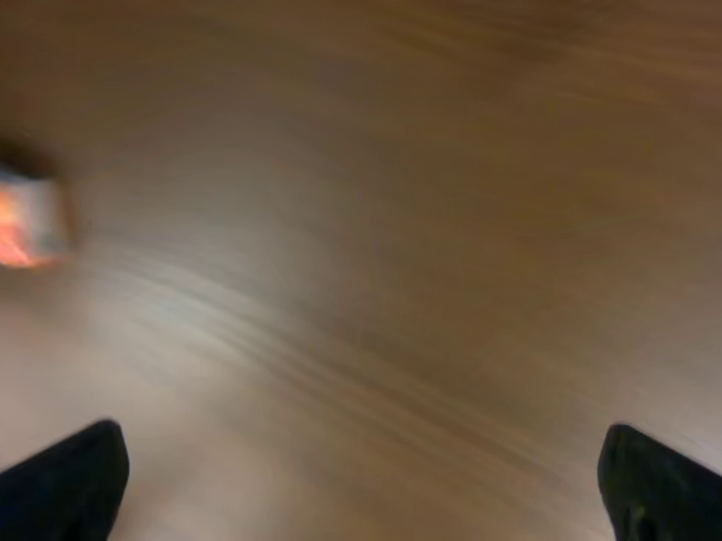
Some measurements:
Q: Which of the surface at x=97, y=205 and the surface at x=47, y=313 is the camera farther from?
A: the surface at x=47, y=313
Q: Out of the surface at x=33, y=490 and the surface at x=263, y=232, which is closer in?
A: the surface at x=33, y=490
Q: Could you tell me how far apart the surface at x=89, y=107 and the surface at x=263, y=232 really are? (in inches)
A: 5.2 inches
